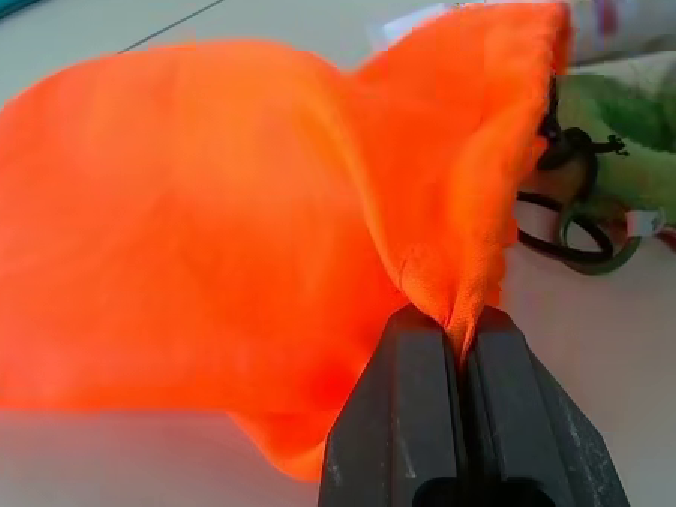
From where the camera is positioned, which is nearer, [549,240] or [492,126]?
[492,126]

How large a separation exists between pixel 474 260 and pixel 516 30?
72 mm

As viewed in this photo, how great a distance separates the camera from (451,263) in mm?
93

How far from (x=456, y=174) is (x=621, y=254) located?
8.7cm

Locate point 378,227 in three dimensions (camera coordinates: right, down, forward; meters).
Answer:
(0.007, -0.004, 0.103)

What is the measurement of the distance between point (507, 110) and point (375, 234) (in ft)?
0.126

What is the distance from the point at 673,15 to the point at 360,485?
0.674 feet

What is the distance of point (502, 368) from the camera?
7.3 centimetres

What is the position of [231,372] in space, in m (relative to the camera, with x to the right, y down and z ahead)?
(-0.022, 0.025, 0.127)

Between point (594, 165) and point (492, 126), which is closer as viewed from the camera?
point (492, 126)

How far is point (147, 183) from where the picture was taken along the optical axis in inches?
6.45

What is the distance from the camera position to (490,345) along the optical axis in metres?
0.077

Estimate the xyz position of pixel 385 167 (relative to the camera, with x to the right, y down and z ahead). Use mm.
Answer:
(9, -16, 112)

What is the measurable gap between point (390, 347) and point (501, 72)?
7.5 cm

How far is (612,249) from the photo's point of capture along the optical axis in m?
0.168

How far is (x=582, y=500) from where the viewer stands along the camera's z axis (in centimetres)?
5.8

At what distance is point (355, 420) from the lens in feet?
0.226

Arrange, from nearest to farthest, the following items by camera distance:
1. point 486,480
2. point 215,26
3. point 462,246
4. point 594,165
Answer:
1. point 486,480
2. point 462,246
3. point 594,165
4. point 215,26

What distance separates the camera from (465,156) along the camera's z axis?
0.109m

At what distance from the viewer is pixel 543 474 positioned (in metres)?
0.060

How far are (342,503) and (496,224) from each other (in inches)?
2.07

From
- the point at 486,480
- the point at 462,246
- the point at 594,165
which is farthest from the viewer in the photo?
the point at 594,165

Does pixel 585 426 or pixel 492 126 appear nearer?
pixel 585 426
